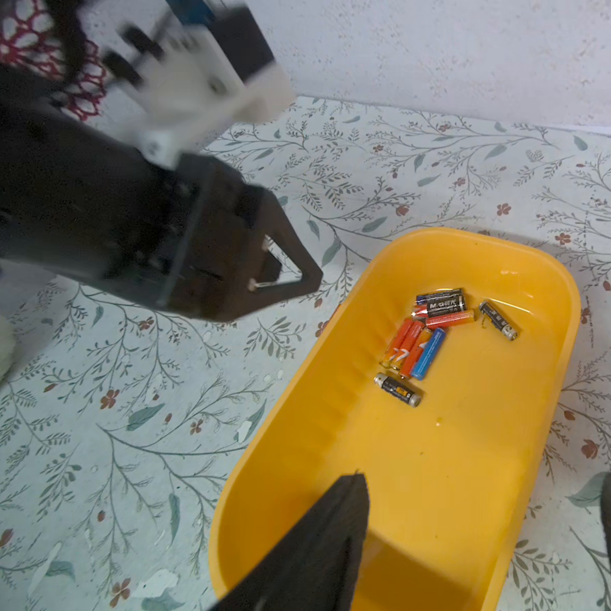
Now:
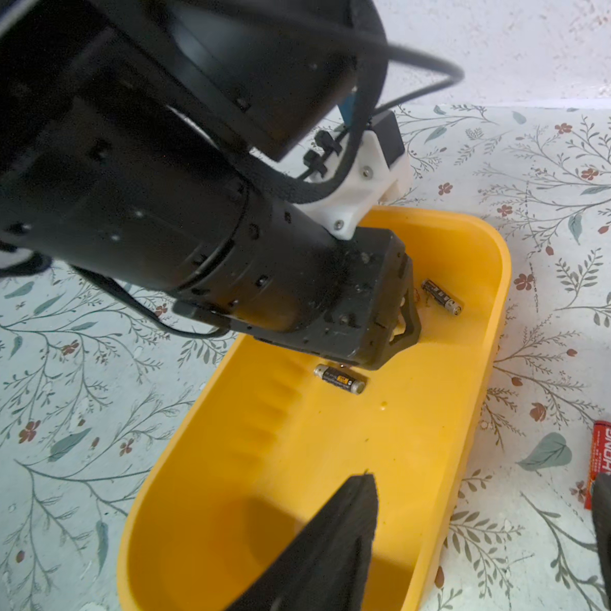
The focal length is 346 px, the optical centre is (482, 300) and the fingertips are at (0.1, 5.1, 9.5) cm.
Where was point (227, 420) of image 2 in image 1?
[300, 420]
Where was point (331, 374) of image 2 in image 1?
[390, 384]
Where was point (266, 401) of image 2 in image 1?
[331, 402]
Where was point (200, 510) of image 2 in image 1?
[272, 497]
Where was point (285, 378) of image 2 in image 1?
[348, 382]
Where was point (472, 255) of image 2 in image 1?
[536, 285]
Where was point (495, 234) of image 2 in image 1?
[563, 270]
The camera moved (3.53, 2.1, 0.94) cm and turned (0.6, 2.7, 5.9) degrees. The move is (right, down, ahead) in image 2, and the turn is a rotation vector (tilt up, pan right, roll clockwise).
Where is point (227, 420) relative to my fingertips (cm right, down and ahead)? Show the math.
Match in image 1: (300, 420)
Lens distortion: small
With the camera's turn undone = (300, 420) rotated by (-0.6, -2.7, -5.9) degrees = (292, 447)
Parallax in x = 292 - 227 = 65 px
Pixels from centre = 292 - 482 = -190 px
Depth = (focal length * move right - pixels from centre * move ahead) / parallax = (346 * 3.53 - (-190) * 0.94) / 65 = (1221.38 - (-178.6)) / 65 = 1399.98 / 65 = 21.5 cm
Right of the camera ~ -15.9 cm
Down from the camera ~ 7.0 cm
From the fingertips = (right, down, depth) - fingertips = (-15.9, 7.0, 21.5) - (0.1, 5.1, 9.5) = (-16.0, 1.9, 12.0) cm
Between the fingers? no
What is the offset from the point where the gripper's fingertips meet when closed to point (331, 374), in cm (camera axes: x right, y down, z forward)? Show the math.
Match in image 1: (390, 384)
Lens distortion: small
With the camera's turn undone = (390, 384) rotated by (-0.6, -2.7, -5.9) degrees = (382, 399)
Parallax in x = 382 - 331 = 51 px
Pixels from centre = 382 - 482 = -100 px
Depth = (focal length * move right - pixels from centre * move ahead) / parallax = (346 * 3.53 - (-100) * 0.94) / 51 = (1221.38 - (-94)) / 51 = 1315.38 / 51 = 25.8 cm
Right of the camera ~ -11.3 cm
Down from the camera ~ 5.1 cm
From the fingertips = (right, down, depth) - fingertips = (-11.3, 5.1, 25.8) - (0.1, 5.1, 9.5) = (-11.4, 0.0, 16.3) cm
Between the fingers? no
